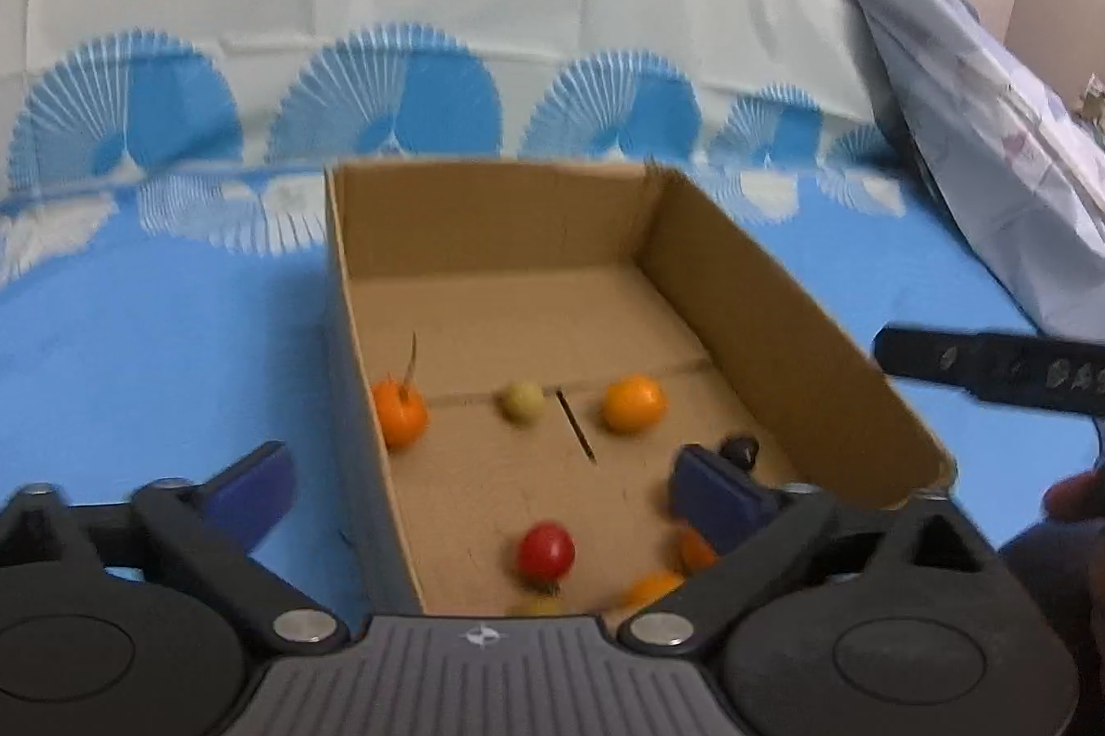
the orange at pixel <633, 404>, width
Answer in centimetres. 4.2
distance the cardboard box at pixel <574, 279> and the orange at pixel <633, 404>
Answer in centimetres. 16.3
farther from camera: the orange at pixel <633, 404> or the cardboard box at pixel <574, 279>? cardboard box
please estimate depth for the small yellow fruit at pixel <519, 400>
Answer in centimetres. 37.7
